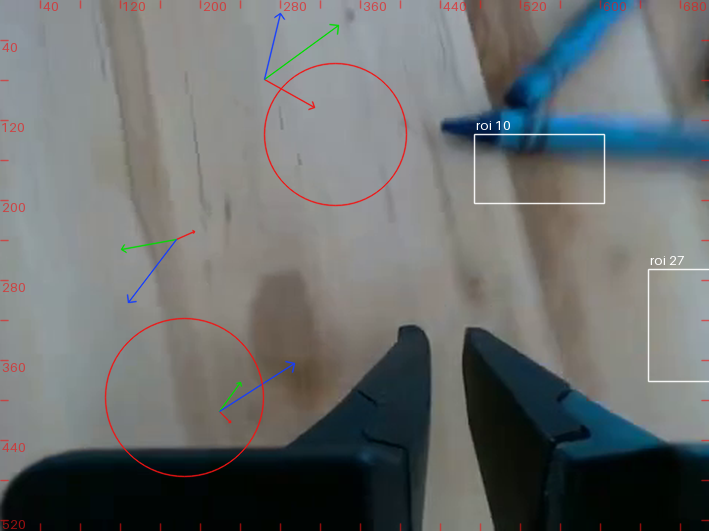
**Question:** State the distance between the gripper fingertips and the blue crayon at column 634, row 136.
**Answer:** 2.8 inches

